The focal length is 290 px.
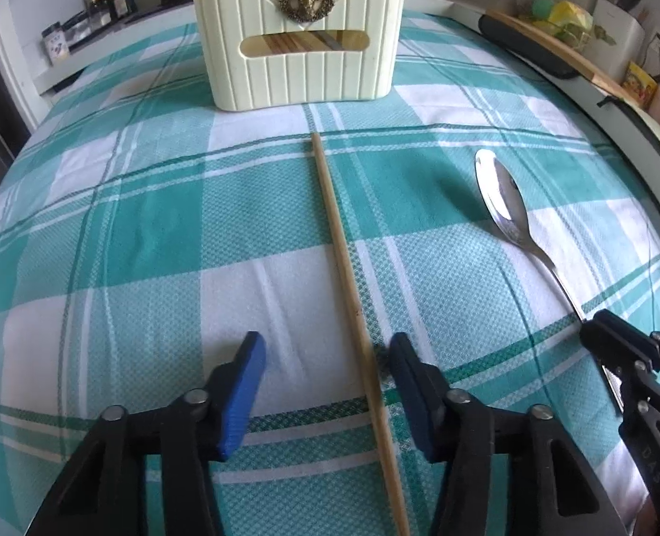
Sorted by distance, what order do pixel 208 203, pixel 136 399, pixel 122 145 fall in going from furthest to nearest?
pixel 122 145 → pixel 208 203 → pixel 136 399

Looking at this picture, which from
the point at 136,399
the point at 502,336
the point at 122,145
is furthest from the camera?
the point at 122,145

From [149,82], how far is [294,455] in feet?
1.364

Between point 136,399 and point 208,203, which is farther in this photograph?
point 208,203

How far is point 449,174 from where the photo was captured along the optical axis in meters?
0.183

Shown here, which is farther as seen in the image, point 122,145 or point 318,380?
point 122,145

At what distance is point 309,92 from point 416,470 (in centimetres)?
26.0

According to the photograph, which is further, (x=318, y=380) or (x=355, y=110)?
(x=355, y=110)

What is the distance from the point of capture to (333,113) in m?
0.214

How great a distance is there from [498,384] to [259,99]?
0.254m

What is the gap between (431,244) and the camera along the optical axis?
0.153m

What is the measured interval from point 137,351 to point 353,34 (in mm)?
250

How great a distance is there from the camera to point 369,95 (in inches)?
8.74

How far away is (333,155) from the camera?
18.7 cm

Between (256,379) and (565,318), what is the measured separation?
171 mm

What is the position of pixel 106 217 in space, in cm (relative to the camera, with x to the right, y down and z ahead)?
(-15.4, -3.5, 15.8)

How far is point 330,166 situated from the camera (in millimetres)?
181

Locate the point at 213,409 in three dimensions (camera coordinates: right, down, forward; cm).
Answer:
(-3.3, 4.0, 7.1)

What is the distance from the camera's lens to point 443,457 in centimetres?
6.2

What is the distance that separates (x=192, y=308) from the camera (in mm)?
131

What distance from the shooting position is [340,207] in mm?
163

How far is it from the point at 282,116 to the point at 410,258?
153 millimetres

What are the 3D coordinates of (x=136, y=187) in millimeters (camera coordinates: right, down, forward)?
(-137, -57, 171)
